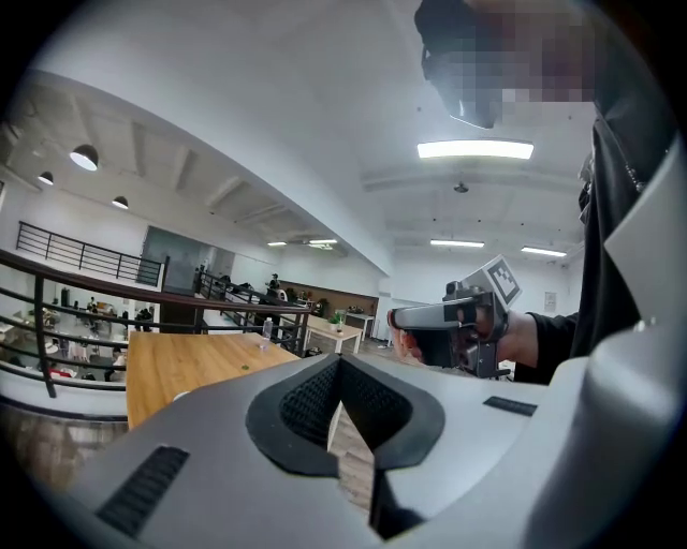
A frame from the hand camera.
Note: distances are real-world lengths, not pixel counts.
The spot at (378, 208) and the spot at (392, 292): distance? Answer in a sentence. The Euclidean distance from the spot at (378, 208) to the spot at (392, 292) measures 7.9 ft.
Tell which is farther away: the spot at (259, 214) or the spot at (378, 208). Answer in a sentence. Comparing the spot at (378, 208) and the spot at (259, 214), the more distant object is the spot at (259, 214).
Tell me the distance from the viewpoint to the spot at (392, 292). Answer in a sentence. The spot at (392, 292) sits 15.1 ft from the camera.
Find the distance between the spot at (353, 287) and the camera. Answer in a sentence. The spot at (353, 287) has a depth from the camera of 17.8 ft.
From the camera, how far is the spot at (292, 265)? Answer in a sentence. The camera sees the spot at (292, 265) at a depth of 21.7 ft.
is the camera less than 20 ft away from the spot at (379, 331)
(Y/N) Y
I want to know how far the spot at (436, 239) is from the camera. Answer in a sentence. As far as I can tell, the spot at (436, 239) is 10.4 ft from the camera.
